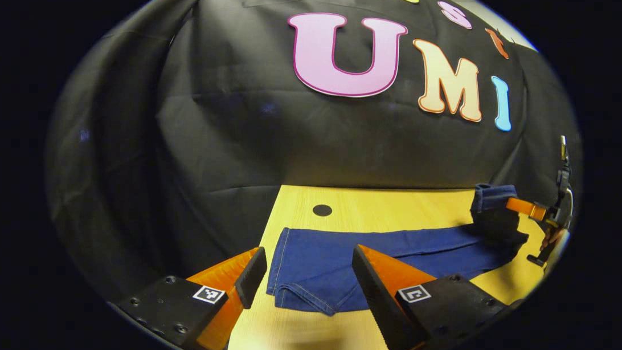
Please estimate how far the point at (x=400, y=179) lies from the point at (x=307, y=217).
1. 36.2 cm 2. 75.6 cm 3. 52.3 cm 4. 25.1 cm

1.

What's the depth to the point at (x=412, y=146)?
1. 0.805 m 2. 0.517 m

2.

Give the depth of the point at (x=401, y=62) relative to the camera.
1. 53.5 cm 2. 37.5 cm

2.

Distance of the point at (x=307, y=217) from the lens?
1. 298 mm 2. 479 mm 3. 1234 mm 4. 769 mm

2.

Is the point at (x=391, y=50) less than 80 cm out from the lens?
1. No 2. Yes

2.

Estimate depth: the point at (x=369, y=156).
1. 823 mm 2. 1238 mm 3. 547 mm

3.

